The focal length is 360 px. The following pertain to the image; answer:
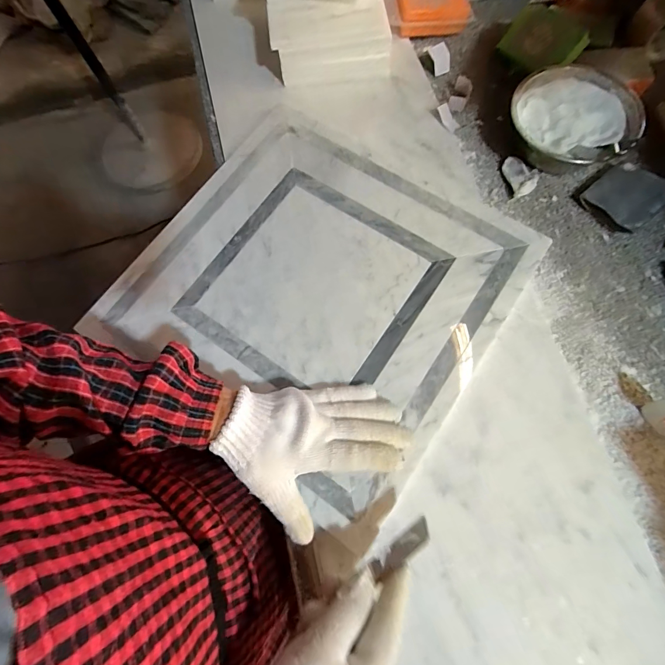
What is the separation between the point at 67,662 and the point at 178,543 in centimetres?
10.8

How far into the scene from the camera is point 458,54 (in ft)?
1.658

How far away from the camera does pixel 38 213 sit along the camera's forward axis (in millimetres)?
1701

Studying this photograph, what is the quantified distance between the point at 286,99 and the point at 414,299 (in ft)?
1.121

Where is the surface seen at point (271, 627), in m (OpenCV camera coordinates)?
(-0.058, 0.280, 0.337)

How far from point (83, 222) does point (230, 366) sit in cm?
170.3

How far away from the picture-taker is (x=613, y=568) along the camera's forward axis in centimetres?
33.0

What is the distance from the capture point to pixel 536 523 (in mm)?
339

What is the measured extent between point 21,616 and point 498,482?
0.360 meters

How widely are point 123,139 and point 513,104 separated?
1645 mm

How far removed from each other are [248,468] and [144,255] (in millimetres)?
296

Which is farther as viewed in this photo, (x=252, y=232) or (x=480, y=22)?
(x=480, y=22)

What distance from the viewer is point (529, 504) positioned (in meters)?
0.344

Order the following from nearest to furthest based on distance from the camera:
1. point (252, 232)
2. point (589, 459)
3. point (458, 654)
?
point (458, 654), point (589, 459), point (252, 232)

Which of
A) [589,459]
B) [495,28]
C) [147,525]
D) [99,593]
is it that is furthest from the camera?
[495,28]

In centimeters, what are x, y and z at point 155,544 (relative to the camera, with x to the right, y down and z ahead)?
(-10.3, 12.3, 20.7)

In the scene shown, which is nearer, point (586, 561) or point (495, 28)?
point (586, 561)

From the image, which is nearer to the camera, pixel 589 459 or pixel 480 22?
pixel 589 459

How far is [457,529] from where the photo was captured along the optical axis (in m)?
0.340

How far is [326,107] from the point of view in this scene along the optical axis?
48.6cm

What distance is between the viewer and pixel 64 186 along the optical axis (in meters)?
1.634

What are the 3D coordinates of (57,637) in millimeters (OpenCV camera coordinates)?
(-92, 103, 119)

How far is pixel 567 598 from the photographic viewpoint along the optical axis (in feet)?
1.054
